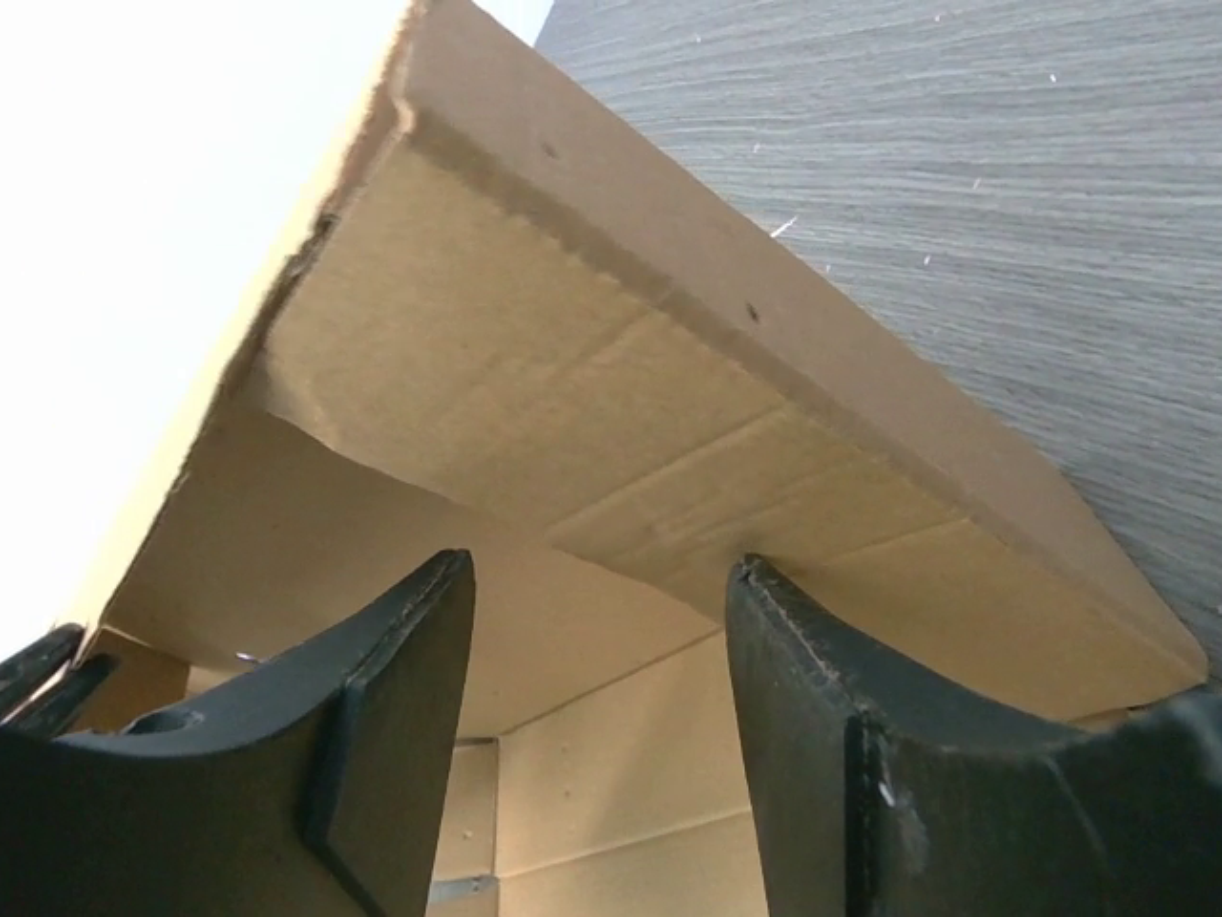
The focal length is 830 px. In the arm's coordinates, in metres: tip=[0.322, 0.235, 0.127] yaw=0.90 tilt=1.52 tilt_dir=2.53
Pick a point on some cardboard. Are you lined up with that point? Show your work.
Cardboard: pixel (545, 377)
Spot straight below the gripper: (593, 569)
Offset right in the image: about 0.036 m, after correcting for the viewing angle (in raw pixels, the point is left of the landing spot)
Offset up in the image: about -0.001 m
Image right, in the arm's axes = (cos(yaw), sin(yaw)) = (cos(0.90), sin(0.90)) = (0.622, 0.783)
Image up, in the arm's axes = (-sin(yaw), cos(yaw)) = (-0.783, 0.622)
Move = offset right * image right + offset up * image up = 0.036 * (0.622, 0.783) + (-0.001) * (-0.783, 0.622) = (0.023, 0.028) m
New position = tip + move = (0.322, 0.235) + (0.023, 0.028) = (0.345, 0.263) m
Distance to move = sqrt(0.023^2 + 0.028^2) = 0.036 m
Lined up (within 0.02 m)? 0.036 >= 0.02, so no
